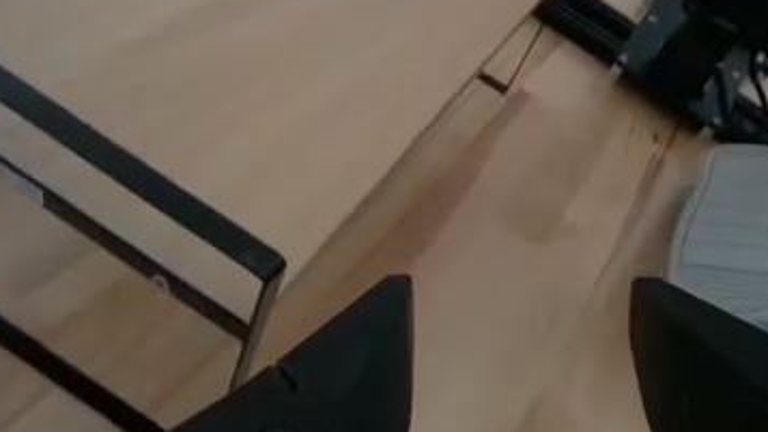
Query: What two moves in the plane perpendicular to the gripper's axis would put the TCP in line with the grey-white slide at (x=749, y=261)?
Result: right 17.9 centimeters and down 14.2 centimeters
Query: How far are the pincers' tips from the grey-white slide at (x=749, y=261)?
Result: 39.2 centimeters
